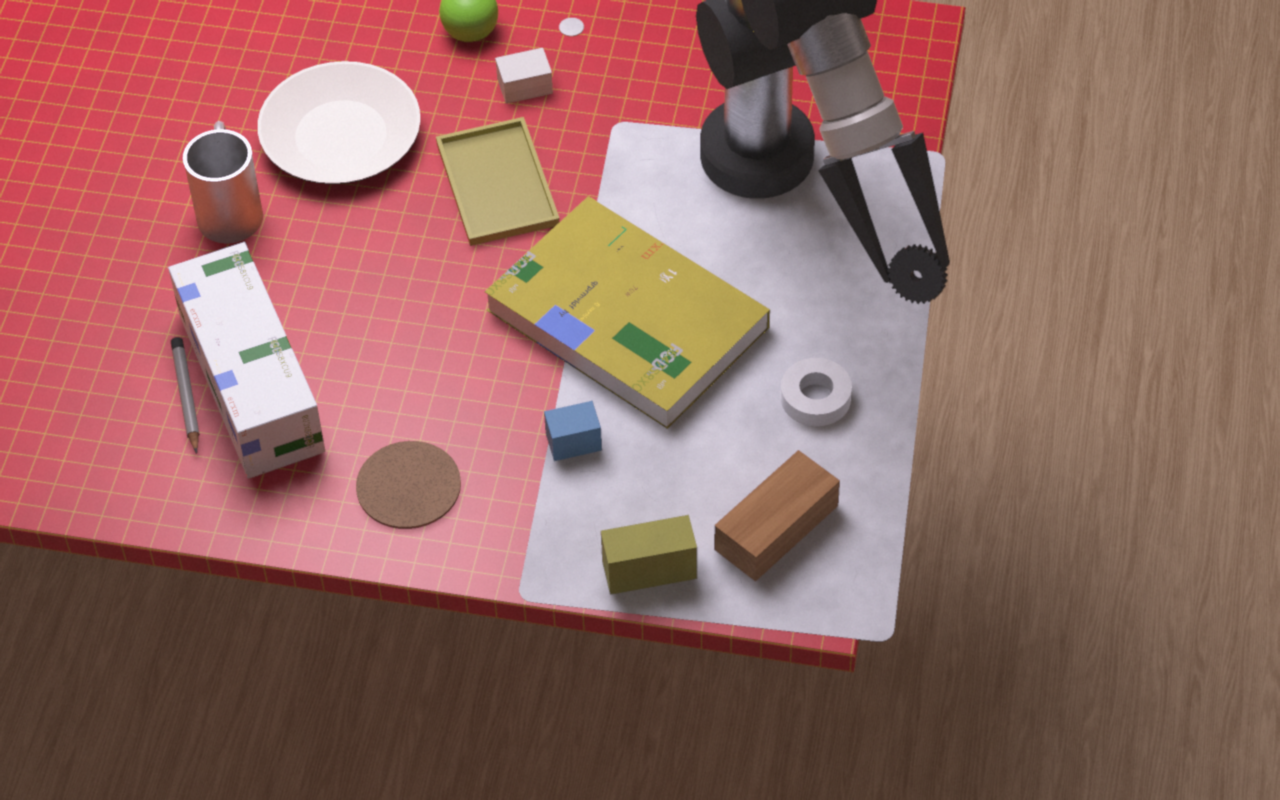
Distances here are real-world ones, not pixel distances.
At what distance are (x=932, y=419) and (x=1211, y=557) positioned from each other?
0.385 m

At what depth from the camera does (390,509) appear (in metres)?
2.647

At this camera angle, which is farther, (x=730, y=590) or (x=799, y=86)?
(x=799, y=86)

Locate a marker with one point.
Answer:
[185,391]

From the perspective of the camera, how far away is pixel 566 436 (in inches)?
104.47

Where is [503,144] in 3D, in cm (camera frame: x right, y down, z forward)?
(-13.7, -25.6, 291.1)

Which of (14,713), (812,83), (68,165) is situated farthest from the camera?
(14,713)

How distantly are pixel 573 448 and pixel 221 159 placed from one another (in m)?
0.476

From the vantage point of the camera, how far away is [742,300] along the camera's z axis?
2.752 m

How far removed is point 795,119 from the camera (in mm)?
2880

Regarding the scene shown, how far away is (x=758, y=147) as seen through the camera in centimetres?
283.4

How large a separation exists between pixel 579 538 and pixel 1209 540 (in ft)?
3.797

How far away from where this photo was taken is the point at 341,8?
3.032m

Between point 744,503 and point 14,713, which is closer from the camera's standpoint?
point 744,503

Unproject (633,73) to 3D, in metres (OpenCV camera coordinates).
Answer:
(-0.007, -0.334, 2.969)

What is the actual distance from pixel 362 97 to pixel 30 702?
36.06 inches

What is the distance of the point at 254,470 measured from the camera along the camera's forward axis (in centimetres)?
266.9

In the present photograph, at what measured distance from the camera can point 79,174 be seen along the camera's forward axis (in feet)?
9.519
